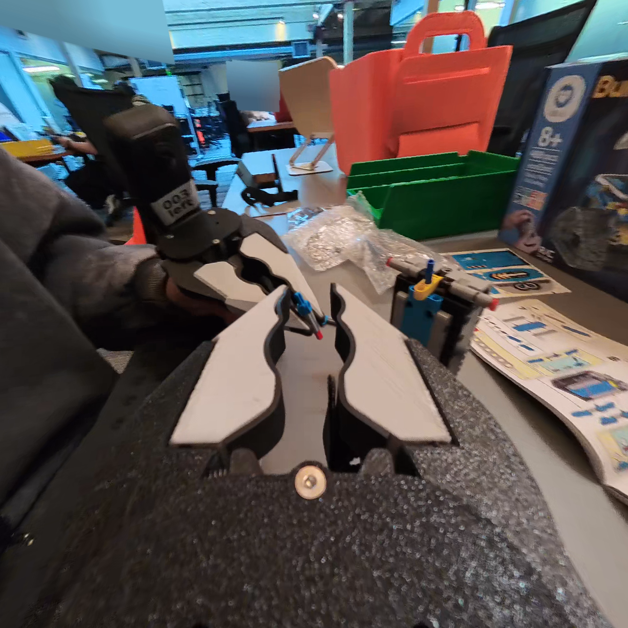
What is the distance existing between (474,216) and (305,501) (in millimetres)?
549

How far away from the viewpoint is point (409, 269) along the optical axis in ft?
0.618

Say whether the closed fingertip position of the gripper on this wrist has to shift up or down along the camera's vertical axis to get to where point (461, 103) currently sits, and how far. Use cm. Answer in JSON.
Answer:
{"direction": "up", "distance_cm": 42.2}

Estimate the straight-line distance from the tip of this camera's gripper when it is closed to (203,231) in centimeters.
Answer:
13.1

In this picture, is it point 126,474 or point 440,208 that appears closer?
point 126,474

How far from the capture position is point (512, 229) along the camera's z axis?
0.432 meters

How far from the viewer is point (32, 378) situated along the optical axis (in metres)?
0.232

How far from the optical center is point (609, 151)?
289mm

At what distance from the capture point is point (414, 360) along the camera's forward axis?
8.5 cm

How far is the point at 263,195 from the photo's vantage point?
0.685 metres

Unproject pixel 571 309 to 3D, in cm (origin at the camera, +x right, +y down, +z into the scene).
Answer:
(30.2, -0.5, 30.9)

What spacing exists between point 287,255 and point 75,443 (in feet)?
0.843

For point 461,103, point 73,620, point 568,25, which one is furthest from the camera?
point 568,25

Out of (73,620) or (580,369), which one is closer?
(73,620)

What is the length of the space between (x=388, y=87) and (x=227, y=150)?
5224 mm

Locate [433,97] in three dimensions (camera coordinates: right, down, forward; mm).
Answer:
(239, -433, 527)

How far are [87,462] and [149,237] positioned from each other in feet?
2.085

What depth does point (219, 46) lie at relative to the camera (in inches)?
190.19

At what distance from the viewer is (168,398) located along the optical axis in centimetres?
7.3

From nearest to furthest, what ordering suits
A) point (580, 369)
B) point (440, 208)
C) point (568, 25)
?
point (580, 369)
point (440, 208)
point (568, 25)

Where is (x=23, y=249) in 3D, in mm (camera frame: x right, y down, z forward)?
(-278, -62, 252)

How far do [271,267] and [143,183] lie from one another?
106 mm

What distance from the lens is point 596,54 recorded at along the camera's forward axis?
300.7 cm

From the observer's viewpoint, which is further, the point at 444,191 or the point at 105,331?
the point at 444,191

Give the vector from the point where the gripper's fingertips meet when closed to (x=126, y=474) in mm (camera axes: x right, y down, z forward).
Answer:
(-39, 50, -96)

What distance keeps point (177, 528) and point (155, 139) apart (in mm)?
209

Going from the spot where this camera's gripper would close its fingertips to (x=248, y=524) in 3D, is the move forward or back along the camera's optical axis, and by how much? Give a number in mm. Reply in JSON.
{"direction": "back", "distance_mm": 106}
